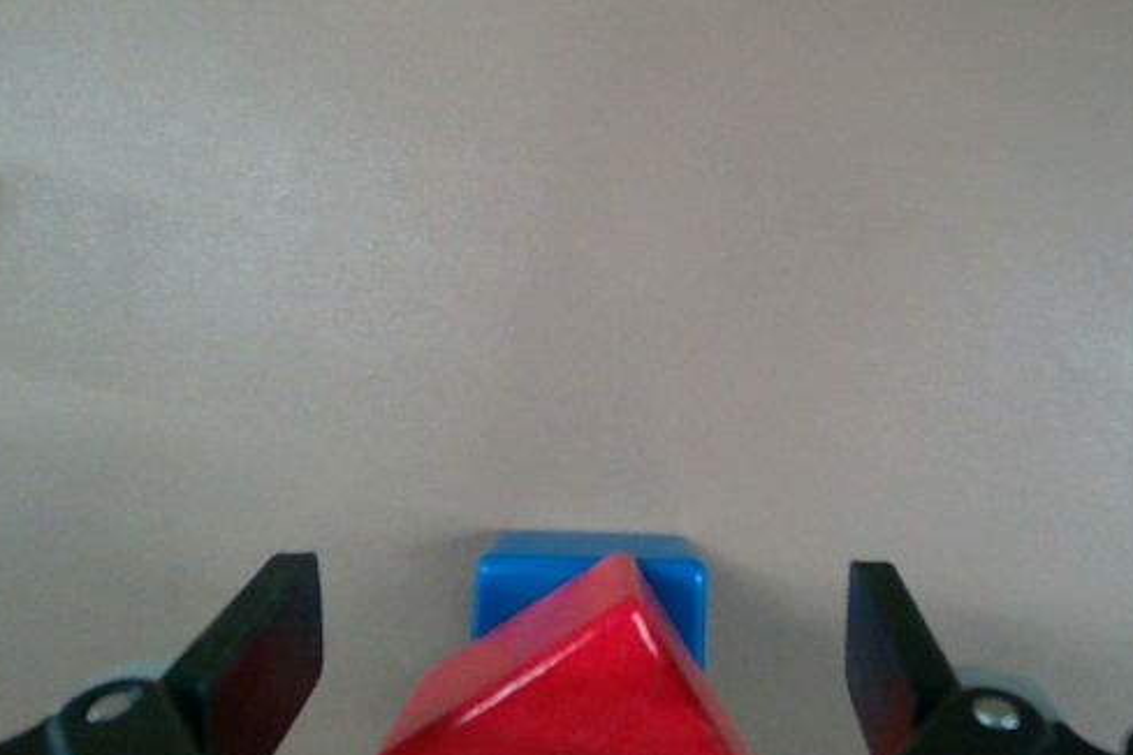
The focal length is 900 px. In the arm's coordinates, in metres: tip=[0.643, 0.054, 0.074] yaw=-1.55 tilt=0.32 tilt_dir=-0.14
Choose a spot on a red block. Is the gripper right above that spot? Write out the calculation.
Red block: pixel (578, 705)
Going straight down, the gripper lands at: (593, 582)
Error right in the picture ≈ -0.002 m
Error up in the picture ≈ -0.016 m
Picture right, in the arm's axes = (cos(yaw), sin(yaw)) = (cos(-1.55), sin(-1.55)) = (0.021, -1.000)
Picture up, in the arm's axes = (-sin(yaw), cos(yaw)) = (1.000, 0.021)
Move = error right × picture right + error up × picture up = -0.002 × (0.021, -1.000) + (-0.016) × (1.000, 0.021) = (-0.016, 0.002) m
Goal = tip + move = (0.643, 0.054) + (-0.016, 0.002) = (0.627, 0.056) m
Distance to move = √((-0.016)² + 0.002²) = 0.016 m
Lined up (within 0.02 m)? 0.016 < 0.02, so yes
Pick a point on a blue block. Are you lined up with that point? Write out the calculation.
Blue block: pixel (524, 563)
Going straight down, the gripper lands at: (593, 582)
Error right in the picture ≈ -0.015 m
Error up in the picture ≈ 0.000 m
Picture right, in the arm's axes = (cos(yaw), sin(yaw)) = (cos(-1.55), sin(-1.55)) = (0.021, -1.000)
Picture up, in the arm's axes = (-sin(yaw), cos(yaw)) = (1.000, 0.021)
Move = error right × picture right + error up × picture up = -0.015 × (0.021, -1.000) + 0.000 × (1.000, 0.021) = (0.000, 0.015) m
Goal = tip + move = (0.643, 0.054) + (0.000, 0.015) = (0.643, 0.069) m
Distance to move = √(0.000² + 0.015²) = 0.015 m
Lined up (within 0.02 m)? 0.015 < 0.02, so yes
